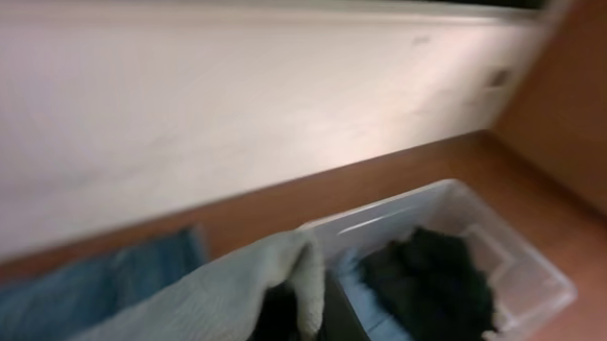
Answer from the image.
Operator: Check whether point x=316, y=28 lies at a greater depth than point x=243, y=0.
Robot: Yes
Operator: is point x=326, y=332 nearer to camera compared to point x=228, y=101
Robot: Yes
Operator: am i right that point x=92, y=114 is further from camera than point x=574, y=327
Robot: No
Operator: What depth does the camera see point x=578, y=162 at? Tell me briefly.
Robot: The estimated depth of point x=578, y=162 from the camera is 1.008 m.
